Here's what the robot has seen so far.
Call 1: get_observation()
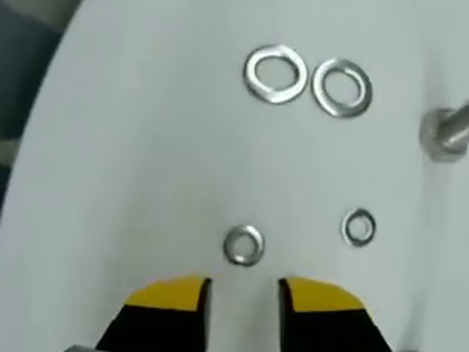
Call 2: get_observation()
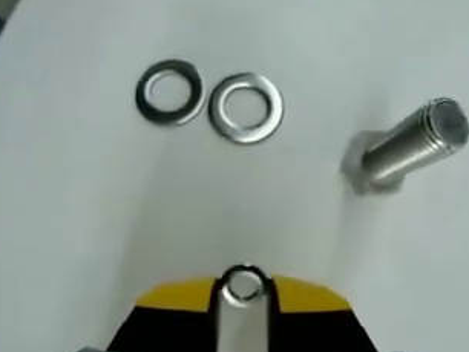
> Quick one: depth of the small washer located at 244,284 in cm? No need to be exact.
14 cm
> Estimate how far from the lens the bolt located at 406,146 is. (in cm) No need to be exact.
10 cm
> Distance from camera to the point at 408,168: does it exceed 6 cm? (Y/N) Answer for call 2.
Y
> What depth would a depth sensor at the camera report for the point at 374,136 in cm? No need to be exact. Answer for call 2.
15 cm
